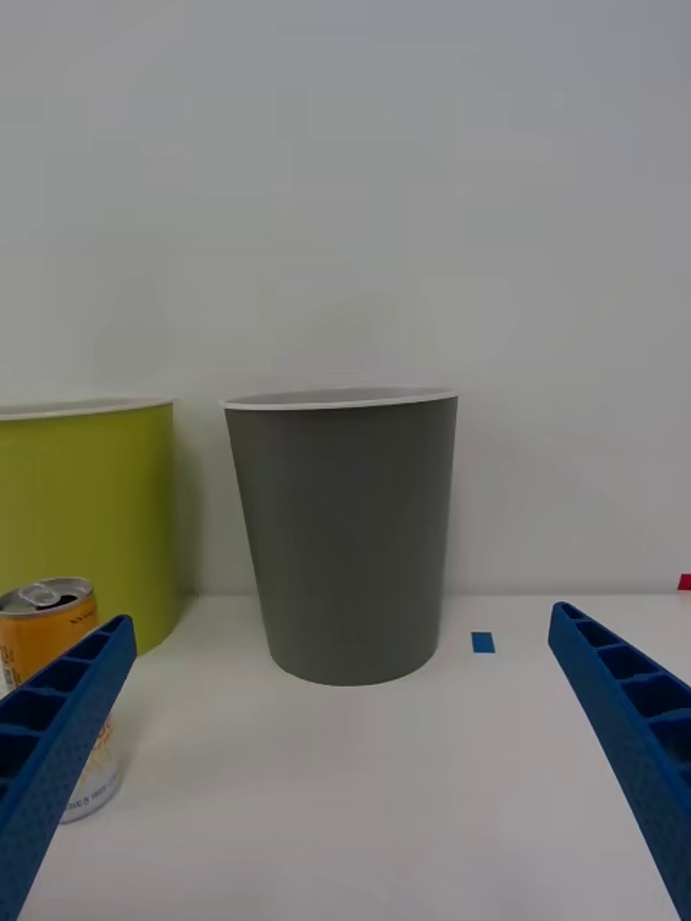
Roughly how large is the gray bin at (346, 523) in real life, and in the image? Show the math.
Actual size ~ 28.3 cm
Edge pixels: (340, 390), (340, 684)
Size in pixels = 684 - 390 = 294 px
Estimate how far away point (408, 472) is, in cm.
41.6
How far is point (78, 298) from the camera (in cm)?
58.5
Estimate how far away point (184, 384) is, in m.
0.600
